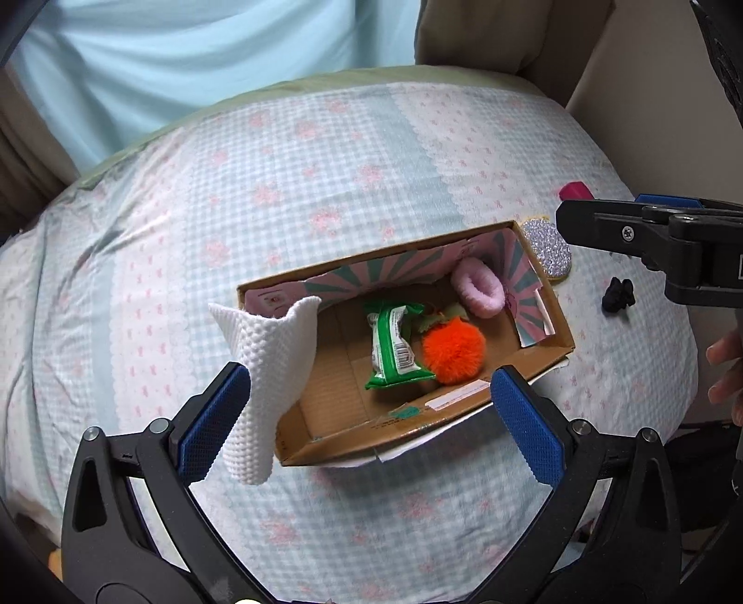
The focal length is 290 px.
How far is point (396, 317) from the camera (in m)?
0.31
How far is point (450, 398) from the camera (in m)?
0.26
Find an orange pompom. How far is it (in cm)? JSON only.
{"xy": [453, 351], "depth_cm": 28.5}
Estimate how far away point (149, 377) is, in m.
0.30
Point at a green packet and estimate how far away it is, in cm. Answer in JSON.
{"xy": [393, 346], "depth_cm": 29.4}
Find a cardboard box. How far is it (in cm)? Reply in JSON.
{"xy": [548, 321], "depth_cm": 27.9}
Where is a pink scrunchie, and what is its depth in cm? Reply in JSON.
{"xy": [479, 288], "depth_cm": 33.5}
